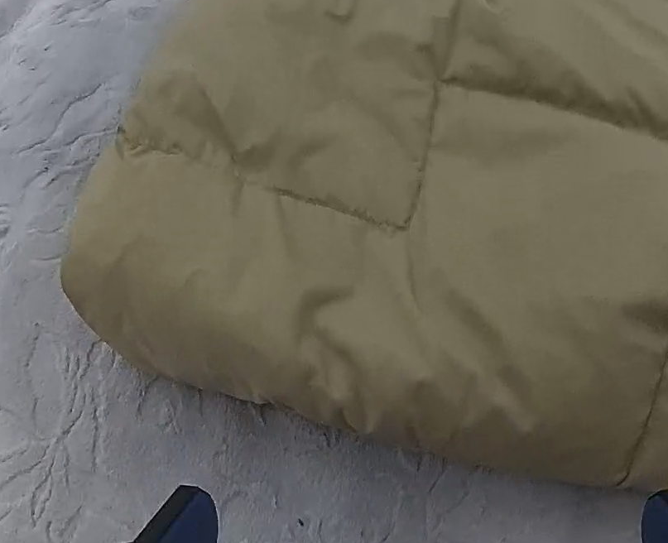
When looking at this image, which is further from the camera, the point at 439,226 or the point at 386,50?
the point at 386,50

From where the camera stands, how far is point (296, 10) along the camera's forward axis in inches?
7.82

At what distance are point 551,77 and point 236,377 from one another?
144 mm

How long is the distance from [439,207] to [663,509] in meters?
0.105

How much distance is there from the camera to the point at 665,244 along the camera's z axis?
129mm

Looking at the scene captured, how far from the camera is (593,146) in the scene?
147 millimetres

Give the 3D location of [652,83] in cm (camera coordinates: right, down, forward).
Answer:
(10.9, -7.3, 15.0)

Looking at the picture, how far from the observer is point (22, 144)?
22.8 centimetres

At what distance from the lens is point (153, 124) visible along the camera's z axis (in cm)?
18.5

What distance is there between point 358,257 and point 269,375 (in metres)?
0.043

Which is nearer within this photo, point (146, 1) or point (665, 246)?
point (665, 246)

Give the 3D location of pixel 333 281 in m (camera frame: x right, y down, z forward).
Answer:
(0.000, 0.003, 0.150)

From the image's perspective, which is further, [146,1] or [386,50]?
[146,1]

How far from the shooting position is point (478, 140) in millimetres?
160

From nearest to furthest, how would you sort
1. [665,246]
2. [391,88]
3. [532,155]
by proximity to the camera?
[665,246] < [532,155] < [391,88]

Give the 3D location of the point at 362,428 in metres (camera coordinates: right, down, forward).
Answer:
(0.008, 0.045, 0.142)

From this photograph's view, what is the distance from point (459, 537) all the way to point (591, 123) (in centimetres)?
14.9

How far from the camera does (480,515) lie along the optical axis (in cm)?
15.7

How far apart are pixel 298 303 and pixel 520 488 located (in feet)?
0.333

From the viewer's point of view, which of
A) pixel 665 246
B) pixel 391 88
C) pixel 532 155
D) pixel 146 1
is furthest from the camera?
pixel 146 1

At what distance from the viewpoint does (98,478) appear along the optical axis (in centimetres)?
16.5

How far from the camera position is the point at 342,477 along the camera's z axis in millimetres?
165

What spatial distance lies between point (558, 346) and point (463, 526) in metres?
0.075
